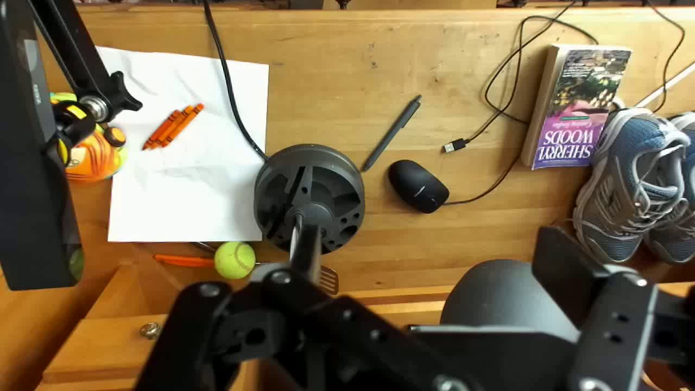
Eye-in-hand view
How far is the pen at (391, 133) located from the book at (578, 106)? No need to be exact. -> 259mm
How far is the tennis ball at (234, 260) located from the black mouse at (417, 185)? No need to be exact. -> 302mm
Let me know whether the book exceeds 200mm in width. Answer yes or no. -> No
how far away is the black mouse from the camera in this shot
No need to be exact. -> 608mm
gripper aperture needed for the tennis ball? No need to be exact. -> 64mm
